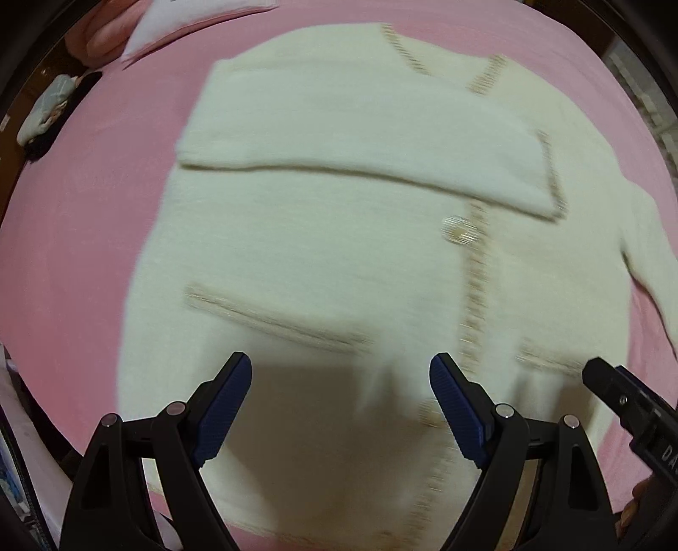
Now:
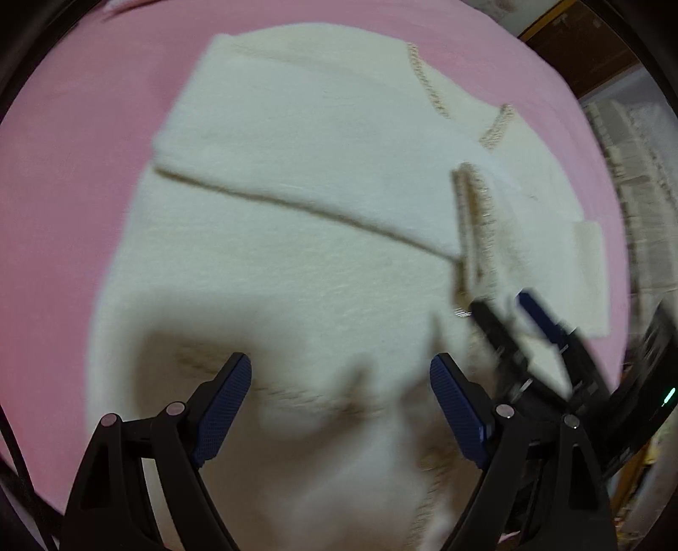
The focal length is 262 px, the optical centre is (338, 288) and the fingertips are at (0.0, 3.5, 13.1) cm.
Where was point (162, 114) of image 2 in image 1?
[182, 127]
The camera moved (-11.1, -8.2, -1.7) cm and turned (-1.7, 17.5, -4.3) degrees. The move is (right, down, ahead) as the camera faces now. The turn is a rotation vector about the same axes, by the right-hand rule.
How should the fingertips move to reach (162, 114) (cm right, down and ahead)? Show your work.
In image 1: (182, 127)
Lens distortion: too large to triangulate
Depth by eye ≈ 15.1 cm
Right of the camera ≈ -15.4 cm
Down from the camera ≈ -15.3 cm
Offset = (right, down, depth) - fingertips = (-15.4, -15.3, 15.1) - (0.0, 3.5, 13.1) = (-15.4, -18.8, 2.0) cm
Between the fingers? no
